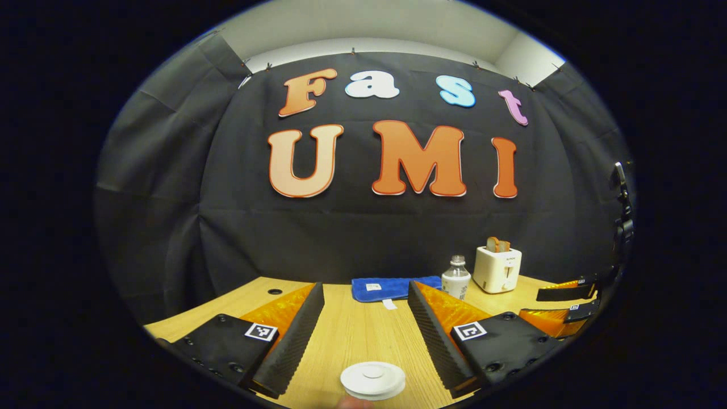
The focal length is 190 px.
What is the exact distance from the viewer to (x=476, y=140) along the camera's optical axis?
607 mm

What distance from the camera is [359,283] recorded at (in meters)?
0.63

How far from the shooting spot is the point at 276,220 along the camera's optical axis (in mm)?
656

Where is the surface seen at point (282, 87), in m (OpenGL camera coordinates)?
(-0.403, 0.674, -0.643)

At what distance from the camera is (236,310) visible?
0.34 meters

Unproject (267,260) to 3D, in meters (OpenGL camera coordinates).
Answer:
(-0.407, -0.252, -0.659)

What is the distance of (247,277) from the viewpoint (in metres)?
0.65

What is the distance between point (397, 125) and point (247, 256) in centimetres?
87.4

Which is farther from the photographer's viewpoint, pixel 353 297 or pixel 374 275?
pixel 374 275

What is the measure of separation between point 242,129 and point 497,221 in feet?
3.92

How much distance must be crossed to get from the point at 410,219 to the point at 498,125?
0.66 metres

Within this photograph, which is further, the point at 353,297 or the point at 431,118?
the point at 431,118

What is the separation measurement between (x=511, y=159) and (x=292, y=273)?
3.549ft

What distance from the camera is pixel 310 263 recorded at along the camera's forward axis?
667 millimetres

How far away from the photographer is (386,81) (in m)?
0.64

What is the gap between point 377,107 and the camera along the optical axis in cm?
64.2

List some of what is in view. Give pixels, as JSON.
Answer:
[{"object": "lidded teacup", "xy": [373, 380]}]

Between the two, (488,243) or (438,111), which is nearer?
(488,243)
